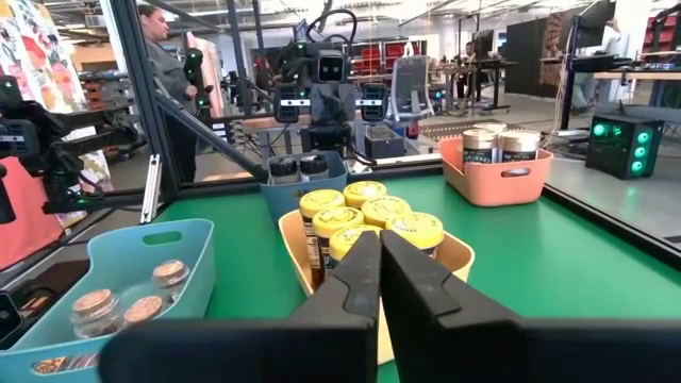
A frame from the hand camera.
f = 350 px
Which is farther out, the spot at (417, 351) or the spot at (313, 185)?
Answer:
the spot at (313, 185)
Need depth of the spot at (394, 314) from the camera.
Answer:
8.4 centimetres
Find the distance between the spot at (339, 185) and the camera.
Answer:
56.0 centimetres
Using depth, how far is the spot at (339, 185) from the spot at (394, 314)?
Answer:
47.7 centimetres
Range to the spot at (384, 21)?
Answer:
392.1 centimetres
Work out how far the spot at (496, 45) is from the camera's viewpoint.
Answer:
427.0 centimetres
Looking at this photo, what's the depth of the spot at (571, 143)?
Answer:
358.9 centimetres
